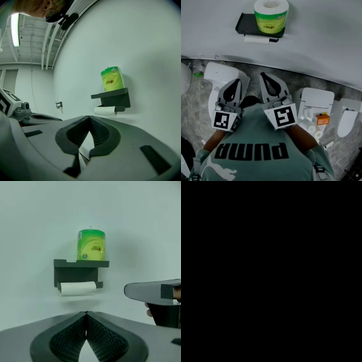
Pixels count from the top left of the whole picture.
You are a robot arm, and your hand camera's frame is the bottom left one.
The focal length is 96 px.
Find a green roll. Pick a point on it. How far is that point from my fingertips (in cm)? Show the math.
Where the fingertips would meet: at (92, 306), depth ≈ 11.0 cm
Green roll: at (91, 246), depth ≈ 27.7 cm
Forward = object depth - fingertip depth = 27.7 - 11.0 = 16.7 cm
Right of the fingertips ≈ 0.8 cm
Down from the fingertips ≈ -10.1 cm
Total distance = sqrt(forward^2 + right^2 + down^2) = sqrt(16.7^2 + 0.8^2 + (-10.1)^2) = 19.5 cm
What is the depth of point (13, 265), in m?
0.28
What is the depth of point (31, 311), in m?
0.30
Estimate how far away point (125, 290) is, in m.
0.13
